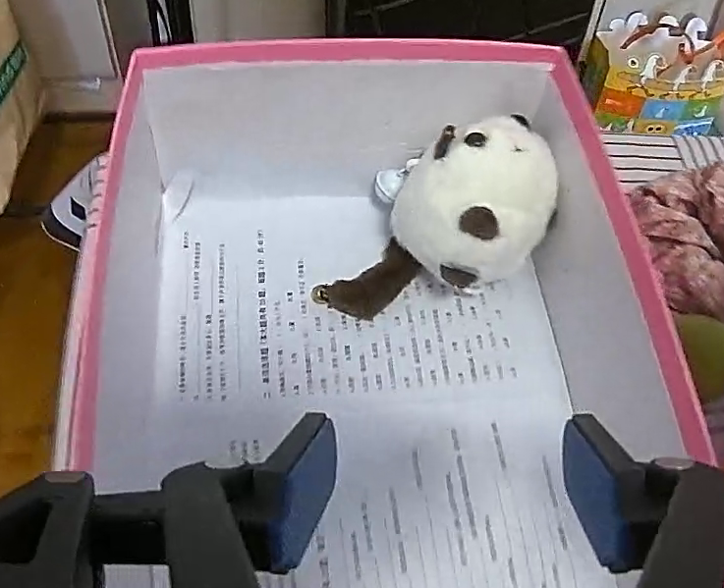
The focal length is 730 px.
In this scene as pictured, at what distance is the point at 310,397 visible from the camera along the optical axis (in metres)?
0.34

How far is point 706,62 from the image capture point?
1.12m

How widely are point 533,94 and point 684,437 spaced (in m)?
0.18

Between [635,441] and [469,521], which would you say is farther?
[469,521]

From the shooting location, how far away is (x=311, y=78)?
32.9cm

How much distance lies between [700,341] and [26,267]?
110.0 cm

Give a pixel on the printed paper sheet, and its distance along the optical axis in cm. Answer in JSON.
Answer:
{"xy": [341, 361], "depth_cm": 35.1}

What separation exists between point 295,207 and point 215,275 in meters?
0.06

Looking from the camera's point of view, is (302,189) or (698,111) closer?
(302,189)

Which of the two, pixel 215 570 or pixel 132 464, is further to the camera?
pixel 132 464

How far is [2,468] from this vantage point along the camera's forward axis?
96.5 cm

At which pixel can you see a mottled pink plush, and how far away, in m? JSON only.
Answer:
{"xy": [718, 244], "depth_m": 0.360}

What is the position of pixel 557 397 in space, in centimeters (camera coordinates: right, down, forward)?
(9.3, 5.0, 34.3)

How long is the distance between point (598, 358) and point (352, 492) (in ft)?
0.40

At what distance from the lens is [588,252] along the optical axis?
309 millimetres

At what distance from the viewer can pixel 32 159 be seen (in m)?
1.26

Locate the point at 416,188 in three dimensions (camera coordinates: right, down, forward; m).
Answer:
(0.024, -0.047, 0.328)

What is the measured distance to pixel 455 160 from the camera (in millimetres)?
315

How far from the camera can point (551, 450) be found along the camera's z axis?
328 millimetres
